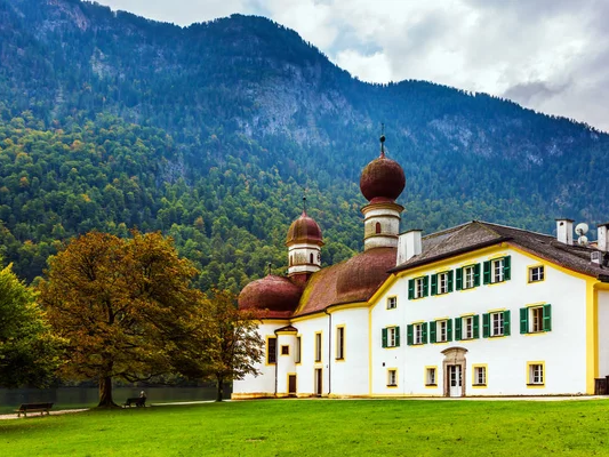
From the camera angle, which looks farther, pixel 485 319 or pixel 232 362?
pixel 232 362

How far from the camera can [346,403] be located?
3250 centimetres

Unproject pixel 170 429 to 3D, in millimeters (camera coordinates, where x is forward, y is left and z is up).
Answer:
(23037, 4161, -6243)

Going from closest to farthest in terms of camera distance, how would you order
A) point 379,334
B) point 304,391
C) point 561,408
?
point 561,408, point 379,334, point 304,391

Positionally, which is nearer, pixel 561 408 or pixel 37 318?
pixel 561 408

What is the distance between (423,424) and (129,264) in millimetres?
21968

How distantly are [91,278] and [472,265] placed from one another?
19.2 m

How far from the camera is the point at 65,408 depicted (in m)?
45.2

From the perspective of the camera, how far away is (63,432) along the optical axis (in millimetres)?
23748

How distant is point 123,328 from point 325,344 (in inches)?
664

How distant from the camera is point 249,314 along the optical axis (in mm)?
49648

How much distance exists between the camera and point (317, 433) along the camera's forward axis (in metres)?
19.0

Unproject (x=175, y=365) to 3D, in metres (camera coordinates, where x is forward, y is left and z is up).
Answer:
(37.02, 6.46, -6.83)

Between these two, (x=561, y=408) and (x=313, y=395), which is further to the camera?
(x=313, y=395)

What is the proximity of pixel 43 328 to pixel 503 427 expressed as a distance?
17.3 m

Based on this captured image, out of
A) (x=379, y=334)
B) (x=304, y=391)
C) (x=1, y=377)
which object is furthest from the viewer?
(x=304, y=391)

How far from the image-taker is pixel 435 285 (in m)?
38.6

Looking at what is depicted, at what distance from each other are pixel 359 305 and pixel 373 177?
441 inches

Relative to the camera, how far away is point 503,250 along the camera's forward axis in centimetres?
3399

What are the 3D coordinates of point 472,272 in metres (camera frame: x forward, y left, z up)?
(35.89, -8.14, -2.13)

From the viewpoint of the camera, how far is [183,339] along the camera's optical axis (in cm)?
3802

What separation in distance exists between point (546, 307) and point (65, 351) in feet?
69.0

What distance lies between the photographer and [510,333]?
3296 cm
